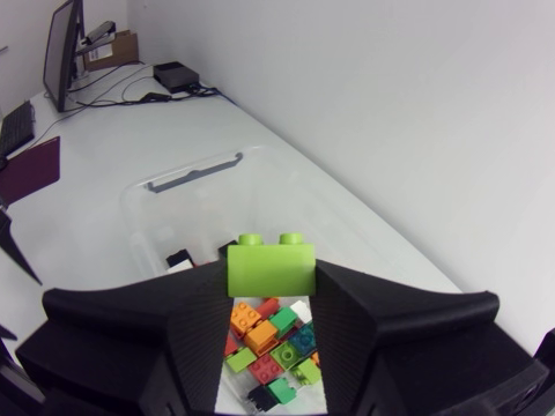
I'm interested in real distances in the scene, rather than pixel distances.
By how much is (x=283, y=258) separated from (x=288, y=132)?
60.9cm

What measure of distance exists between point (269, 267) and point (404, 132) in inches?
16.58

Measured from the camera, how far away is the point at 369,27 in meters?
0.363

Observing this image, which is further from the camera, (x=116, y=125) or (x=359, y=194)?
(x=116, y=125)

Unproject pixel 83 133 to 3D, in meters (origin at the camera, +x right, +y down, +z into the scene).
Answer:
(-0.574, -0.213, 0.601)

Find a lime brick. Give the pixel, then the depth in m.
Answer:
(271, 268), 0.094 m

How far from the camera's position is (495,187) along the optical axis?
0.309 meters

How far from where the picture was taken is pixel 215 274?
0.076 m

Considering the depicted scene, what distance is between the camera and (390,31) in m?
0.339

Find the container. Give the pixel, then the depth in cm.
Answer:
[194,177], 29.1 cm

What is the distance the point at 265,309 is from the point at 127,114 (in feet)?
2.363

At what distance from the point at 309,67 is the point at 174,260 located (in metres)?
0.472

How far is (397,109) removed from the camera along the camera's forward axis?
0.405m

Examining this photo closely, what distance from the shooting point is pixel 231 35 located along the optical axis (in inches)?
26.57

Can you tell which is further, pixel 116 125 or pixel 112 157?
pixel 116 125

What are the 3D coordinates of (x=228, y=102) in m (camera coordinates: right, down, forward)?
(-0.162, -0.347, 0.805)

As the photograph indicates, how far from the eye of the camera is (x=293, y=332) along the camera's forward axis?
12.22 inches

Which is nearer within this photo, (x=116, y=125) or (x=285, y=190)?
(x=285, y=190)

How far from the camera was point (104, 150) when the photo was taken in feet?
1.818
